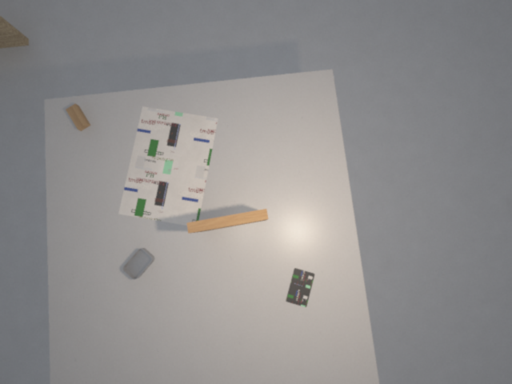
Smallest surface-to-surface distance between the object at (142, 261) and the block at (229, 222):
13.8 cm
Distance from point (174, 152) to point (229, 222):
29.2 cm
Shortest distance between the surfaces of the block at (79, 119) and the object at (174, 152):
12.7 cm
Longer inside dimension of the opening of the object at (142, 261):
6.7 cm
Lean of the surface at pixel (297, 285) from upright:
90°
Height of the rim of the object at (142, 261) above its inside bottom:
1.6 cm
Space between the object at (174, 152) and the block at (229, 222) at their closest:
0.8 cm
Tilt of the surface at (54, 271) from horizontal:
0°
